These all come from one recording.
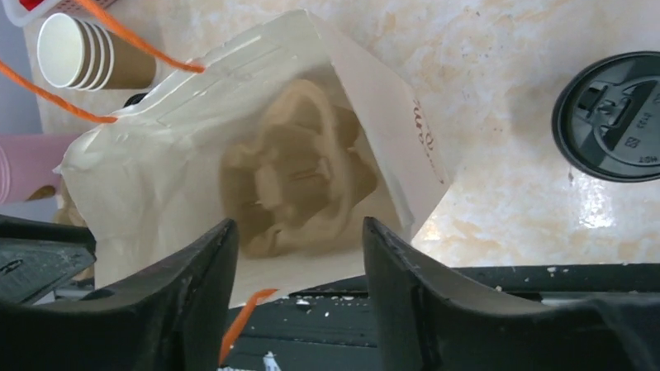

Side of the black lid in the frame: right.
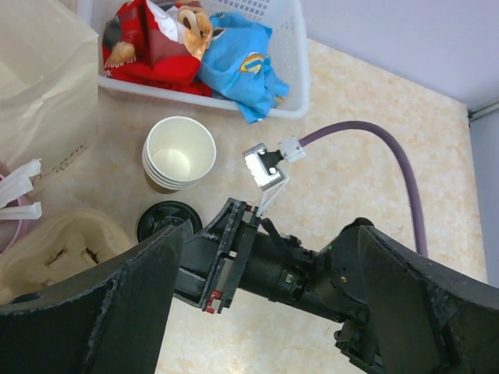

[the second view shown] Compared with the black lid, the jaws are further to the right in the image.
